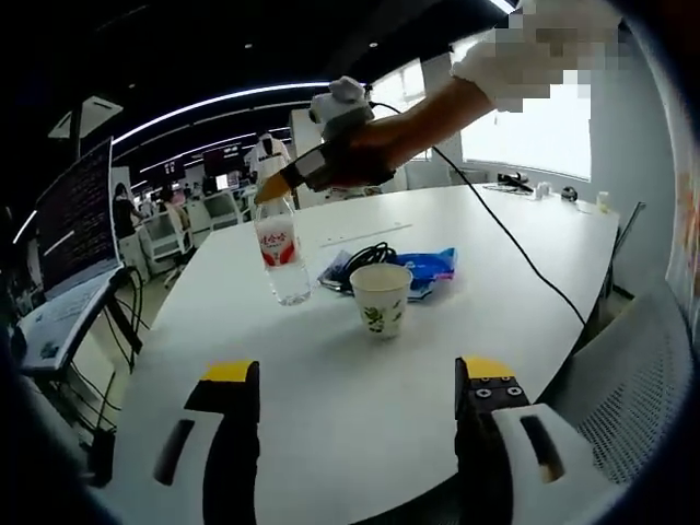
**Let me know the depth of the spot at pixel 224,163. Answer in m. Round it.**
Approximately 2.71 m.

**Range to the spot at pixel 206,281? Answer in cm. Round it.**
Approximately 49 cm.

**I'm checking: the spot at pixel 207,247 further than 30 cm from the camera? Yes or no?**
Yes.

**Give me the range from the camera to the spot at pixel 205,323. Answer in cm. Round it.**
Approximately 34 cm.

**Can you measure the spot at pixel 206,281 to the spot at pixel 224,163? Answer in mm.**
Approximately 3051 mm.

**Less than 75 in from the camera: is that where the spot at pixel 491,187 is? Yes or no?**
Yes.

